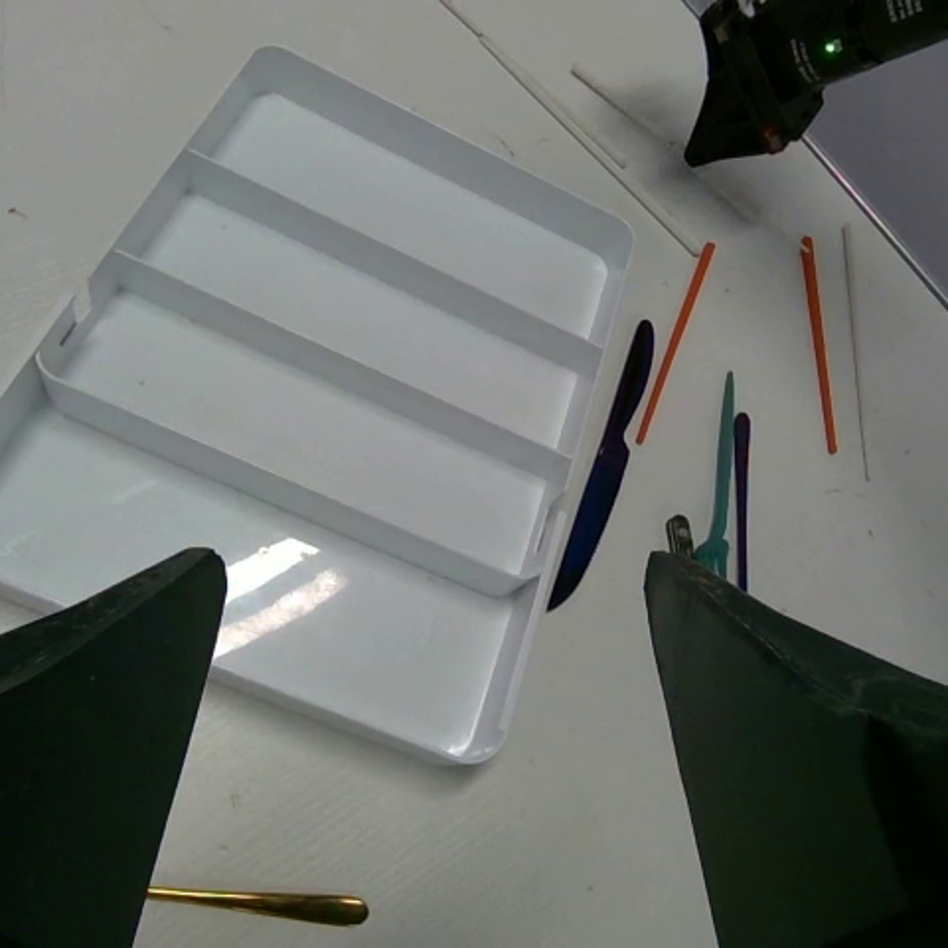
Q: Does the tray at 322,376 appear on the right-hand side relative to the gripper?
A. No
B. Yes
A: A
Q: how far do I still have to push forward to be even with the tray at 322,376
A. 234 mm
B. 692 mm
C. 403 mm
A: A
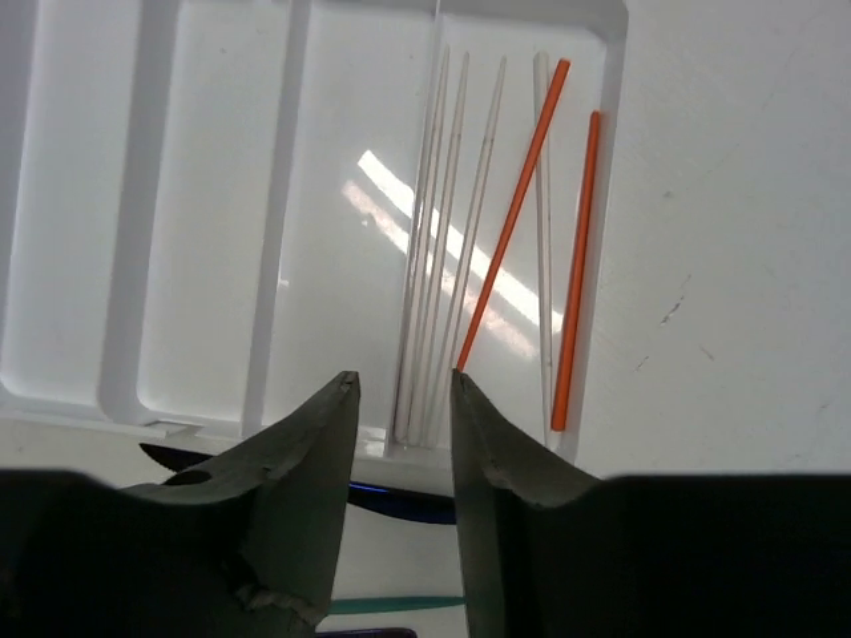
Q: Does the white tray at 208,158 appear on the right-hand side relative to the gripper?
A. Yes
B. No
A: B
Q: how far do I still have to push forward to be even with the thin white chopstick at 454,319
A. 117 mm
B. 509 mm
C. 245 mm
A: A
